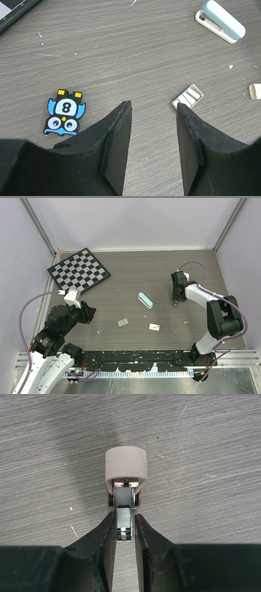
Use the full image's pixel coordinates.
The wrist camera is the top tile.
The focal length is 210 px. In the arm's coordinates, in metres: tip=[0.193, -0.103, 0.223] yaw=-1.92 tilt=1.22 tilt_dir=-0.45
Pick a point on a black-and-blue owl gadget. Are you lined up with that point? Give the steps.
Black-and-blue owl gadget: pixel (64, 113)
Where the gripper would land if lowered straight down: (119, 132)
Offset right in the image ≈ -0.085 m
Offset up in the image ≈ 0.023 m
Image right, in the arm's axes = (cos(yaw), sin(yaw)) = (cos(-1.92), sin(-1.92)) = (-0.342, -0.940)
Image up, in the arm's axes = (-sin(yaw), cos(yaw)) = (0.940, -0.342)
Move = offset right × image right + offset up × image up = -0.085 × (-0.342, -0.940) + 0.023 × (0.940, -0.342) = (0.051, 0.072) m
New position = tip + move = (0.193, -0.103) + (0.051, 0.072) = (0.244, -0.031) m
Distance to move = √(0.051² + 0.072²) = 0.088 m
Lined up (within 0.02 m)? 0.088 ≥ 0.02, so no
